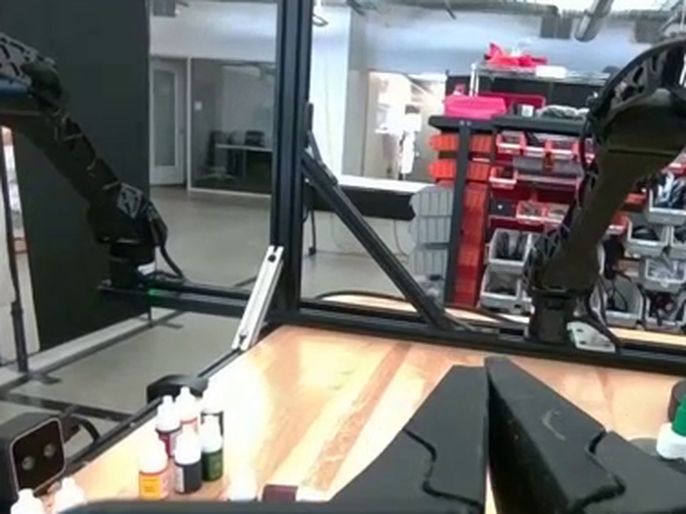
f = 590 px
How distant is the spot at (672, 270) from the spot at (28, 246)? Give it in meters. Around 2.589 m.
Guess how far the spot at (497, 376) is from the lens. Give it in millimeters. About 93 mm from the camera.
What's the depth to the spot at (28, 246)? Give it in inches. Somewhere near 104.2 in.
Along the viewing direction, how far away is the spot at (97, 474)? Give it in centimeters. Somewhere near 46.0 cm.
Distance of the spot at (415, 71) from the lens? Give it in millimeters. About 5026 mm.
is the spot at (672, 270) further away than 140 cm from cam Yep
